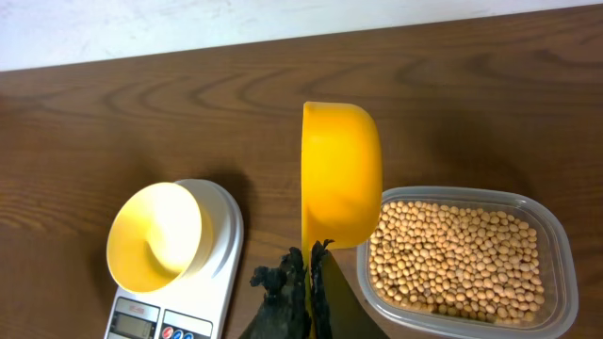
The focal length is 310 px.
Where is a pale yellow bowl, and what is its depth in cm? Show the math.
Location: (155, 234)
Opposite edges: (130, 198), (177, 278)
Size in the image = sqrt((177 - 130)**2 + (278 - 198)**2) = 93 px
Actual size ~ 10.6 cm
Distance = focal length * actual size / size in the image = 310 * 10.6 / 93 = 35.3 cm
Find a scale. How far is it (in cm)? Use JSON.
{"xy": [179, 312], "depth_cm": 35.0}
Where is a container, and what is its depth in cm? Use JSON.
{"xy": [556, 314], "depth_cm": 22.3}
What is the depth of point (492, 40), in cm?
40.9
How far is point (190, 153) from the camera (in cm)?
46.3
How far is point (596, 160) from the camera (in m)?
0.318
